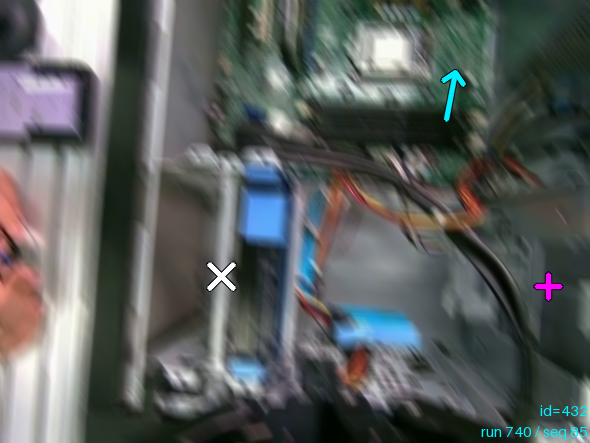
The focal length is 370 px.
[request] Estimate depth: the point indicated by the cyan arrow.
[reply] Depth: 0.327 m.
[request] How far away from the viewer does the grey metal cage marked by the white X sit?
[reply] It's roughly 0.202 m from the lens.
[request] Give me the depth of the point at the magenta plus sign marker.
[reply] It's roughly 0.282 m from the lens.
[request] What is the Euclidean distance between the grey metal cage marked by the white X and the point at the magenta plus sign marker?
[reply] ~0.253 m
